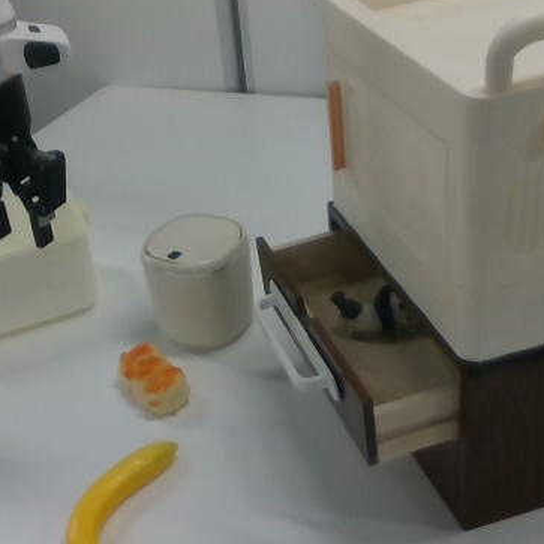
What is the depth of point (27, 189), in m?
0.896
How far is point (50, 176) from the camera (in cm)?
87.1
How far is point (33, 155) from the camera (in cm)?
87.3
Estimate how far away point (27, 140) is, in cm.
87.6
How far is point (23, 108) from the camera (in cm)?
86.6
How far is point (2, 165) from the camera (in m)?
0.880
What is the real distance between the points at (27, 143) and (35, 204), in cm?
6.1
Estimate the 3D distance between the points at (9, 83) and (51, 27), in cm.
6.6
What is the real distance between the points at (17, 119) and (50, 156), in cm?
4.6
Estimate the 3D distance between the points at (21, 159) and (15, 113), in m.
0.045
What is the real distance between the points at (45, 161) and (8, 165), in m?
0.046
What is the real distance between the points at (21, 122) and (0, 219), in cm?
13.1
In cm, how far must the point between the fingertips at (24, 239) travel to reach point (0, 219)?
3.3
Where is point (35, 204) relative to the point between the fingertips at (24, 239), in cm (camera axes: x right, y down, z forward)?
2.1, -3.1, -5.1
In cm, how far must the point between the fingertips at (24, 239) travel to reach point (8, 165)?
9.6
